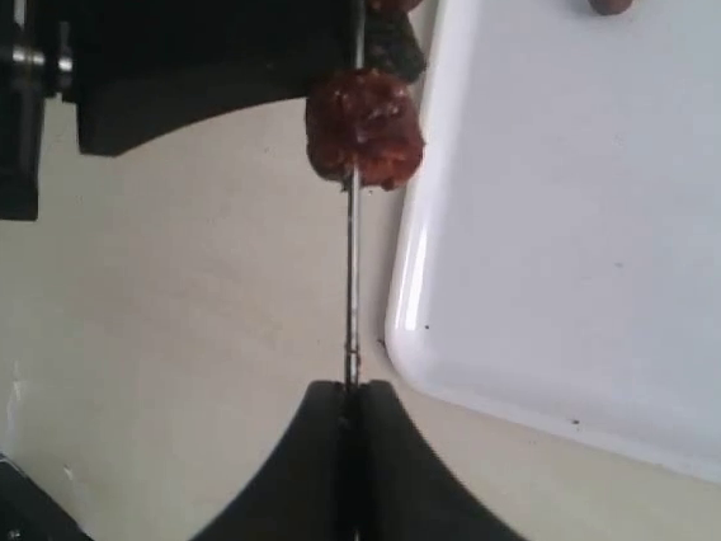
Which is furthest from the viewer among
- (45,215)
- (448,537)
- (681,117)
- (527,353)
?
(45,215)

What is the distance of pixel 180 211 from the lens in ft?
1.411

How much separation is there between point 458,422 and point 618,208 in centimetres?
12.3

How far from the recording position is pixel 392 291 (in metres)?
0.323

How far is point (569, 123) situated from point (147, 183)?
0.300 meters

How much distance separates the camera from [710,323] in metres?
0.249

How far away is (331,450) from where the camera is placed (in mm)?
90

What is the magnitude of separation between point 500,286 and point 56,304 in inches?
14.88

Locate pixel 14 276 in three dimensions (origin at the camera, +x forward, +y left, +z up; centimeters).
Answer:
(54.6, 30.3, -0.5)

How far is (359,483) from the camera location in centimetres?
10.2

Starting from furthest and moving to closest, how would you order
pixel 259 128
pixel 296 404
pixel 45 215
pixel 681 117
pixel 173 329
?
pixel 45 215
pixel 173 329
pixel 259 128
pixel 296 404
pixel 681 117

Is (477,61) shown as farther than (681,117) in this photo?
Yes

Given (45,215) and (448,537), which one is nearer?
(448,537)

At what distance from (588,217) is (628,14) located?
8.9cm

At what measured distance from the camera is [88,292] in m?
0.484

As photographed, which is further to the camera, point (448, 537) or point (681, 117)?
point (681, 117)

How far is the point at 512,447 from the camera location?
0.955 ft

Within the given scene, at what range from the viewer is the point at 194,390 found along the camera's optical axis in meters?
0.411

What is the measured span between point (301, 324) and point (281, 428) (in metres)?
0.062

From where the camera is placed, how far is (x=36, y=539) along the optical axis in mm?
460

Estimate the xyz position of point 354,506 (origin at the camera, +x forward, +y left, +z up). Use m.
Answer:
(0.109, 0.001, -0.040)

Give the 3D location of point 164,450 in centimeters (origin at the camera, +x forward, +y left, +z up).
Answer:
(42.3, 13.2, -12.0)

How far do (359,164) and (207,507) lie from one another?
0.352 meters
